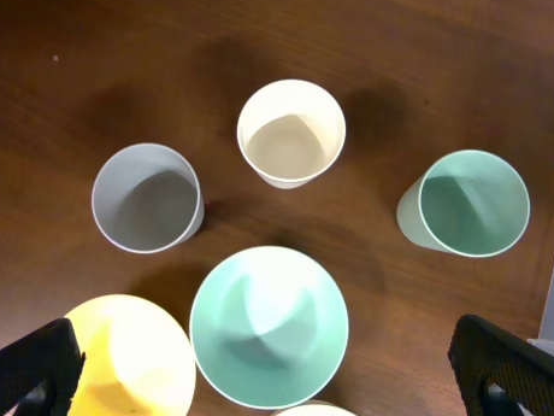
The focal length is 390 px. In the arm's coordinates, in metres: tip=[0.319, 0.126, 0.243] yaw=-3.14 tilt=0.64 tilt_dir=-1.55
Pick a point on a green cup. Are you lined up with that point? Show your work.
Green cup: pixel (270, 318)
Where the gripper would land if lowered vertically: (271, 290)
Error right in the picture ≈ -0.001 m
Error up in the picture ≈ -0.024 m
Picture right, in the arm's axes = (cos(yaw), sin(yaw)) = (cos(-3.14), sin(-3.14)) = (-1.000, -0.002)
Picture up, in the arm's axes = (-sin(yaw), cos(yaw)) = (0.002, -1.000)
Move = error right · picture right + error up · picture up = -0.001 · (-1.000, -0.002) + (-0.024) · (0.002, -1.000) = (0.001, 0.024) m
Target = tip + move = (0.319, 0.126) + (0.001, 0.024) = (0.320, 0.150) m
Distance to move = √(0.001² + 0.024²) = 0.024 m
Lined up (within 0.02 m)? 0.024 ≥ 0.02, so no
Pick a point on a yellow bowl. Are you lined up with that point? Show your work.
Yellow bowl: pixel (139, 374)
Where the gripper would land if lowered vertically: (271, 290)
Error right in the picture ≈ -0.112 m
Error up in the picture ≈ -0.072 m
Picture right, in the arm's axes = (cos(yaw), sin(yaw)) = (cos(-3.14), sin(-3.14)) = (-1.000, -0.002)
Picture up, in the arm's axes = (-sin(yaw), cos(yaw)) = (0.002, -1.000)
Move = error right · picture right + error up · picture up = -0.112 · (-1.000, -0.002) + (-0.072) · (0.002, -1.000) = (0.112, 0.072) m
Target = tip + move = (0.319, 0.126) + (0.112, 0.072) = (0.431, 0.198) m
Distance to move = √(0.112² + 0.072²) = 0.133 m
Lined up (within 0.02 m)? 0.133 ≥ 0.02, so no
